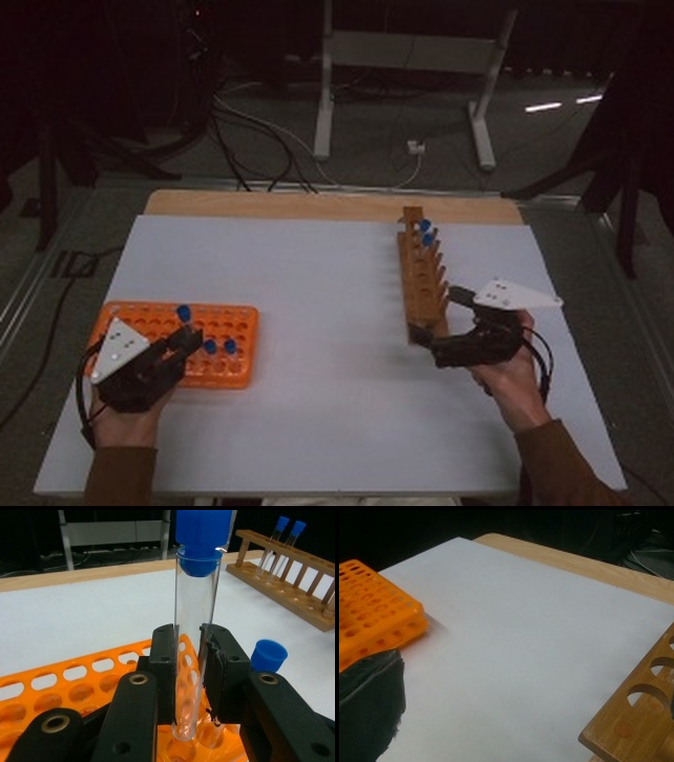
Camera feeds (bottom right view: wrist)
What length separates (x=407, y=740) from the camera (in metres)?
0.252

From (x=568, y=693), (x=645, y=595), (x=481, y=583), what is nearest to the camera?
(x=568, y=693)

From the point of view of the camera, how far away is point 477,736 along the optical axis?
0.248 metres

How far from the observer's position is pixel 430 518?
4.031 ft

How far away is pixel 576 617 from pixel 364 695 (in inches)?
12.87

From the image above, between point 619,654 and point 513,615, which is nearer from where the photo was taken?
point 619,654

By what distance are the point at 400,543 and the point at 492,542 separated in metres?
0.653

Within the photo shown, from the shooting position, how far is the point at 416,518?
1170 millimetres

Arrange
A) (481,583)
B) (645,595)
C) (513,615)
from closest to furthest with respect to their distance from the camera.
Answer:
(513,615) < (645,595) < (481,583)

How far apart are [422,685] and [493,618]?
0.137 m

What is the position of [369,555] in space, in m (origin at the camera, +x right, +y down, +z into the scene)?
(-0.515, -0.306, 1.048)

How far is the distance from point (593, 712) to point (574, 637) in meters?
0.107

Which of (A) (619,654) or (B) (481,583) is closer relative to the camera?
(A) (619,654)

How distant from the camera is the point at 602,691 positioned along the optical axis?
0.269 m

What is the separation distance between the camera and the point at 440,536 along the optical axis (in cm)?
130.1

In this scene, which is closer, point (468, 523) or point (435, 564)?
point (435, 564)

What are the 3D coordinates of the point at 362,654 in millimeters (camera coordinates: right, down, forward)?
(-165, 22, 316)

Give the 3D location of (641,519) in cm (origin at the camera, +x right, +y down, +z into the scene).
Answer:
(86.6, -74.4, 175.9)

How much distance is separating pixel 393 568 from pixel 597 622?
415 millimetres

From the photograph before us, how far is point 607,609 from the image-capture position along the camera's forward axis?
0.369m

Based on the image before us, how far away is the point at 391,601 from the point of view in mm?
359

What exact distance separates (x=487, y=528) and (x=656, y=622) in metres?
1.375

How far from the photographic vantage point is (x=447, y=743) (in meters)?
0.246
